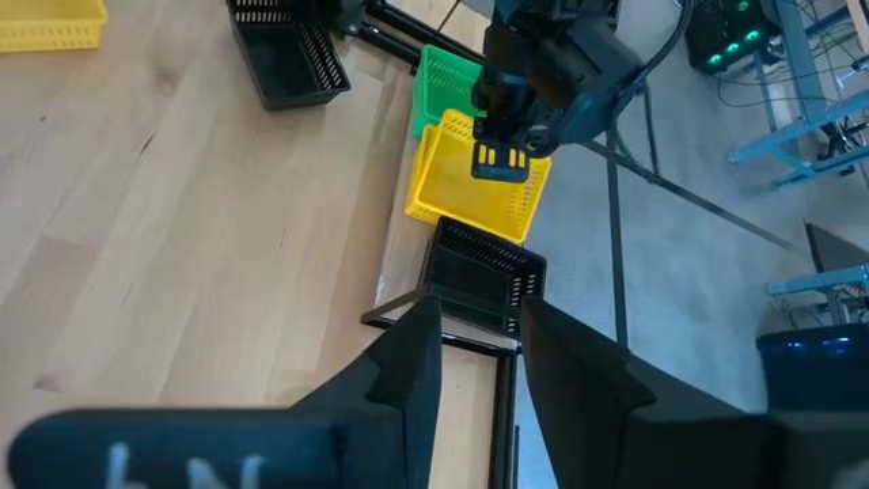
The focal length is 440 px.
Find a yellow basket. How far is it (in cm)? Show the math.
Position in the image: (490, 204)
Endpoints: (415, 157), (538, 198)
Size in the image = √((538 - 415)² + (198 - 157)²) = 130 px
True size ≈ 16.8 cm
Depth = focal length × true size / size in the image = 440 × 16.8 / 130 = 56.9 cm
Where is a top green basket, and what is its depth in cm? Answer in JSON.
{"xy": [448, 74], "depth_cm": 61.8}
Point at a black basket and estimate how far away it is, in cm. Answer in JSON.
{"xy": [296, 69], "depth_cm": 60.1}
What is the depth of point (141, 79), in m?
0.500
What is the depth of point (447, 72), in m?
0.616
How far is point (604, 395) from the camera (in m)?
0.063
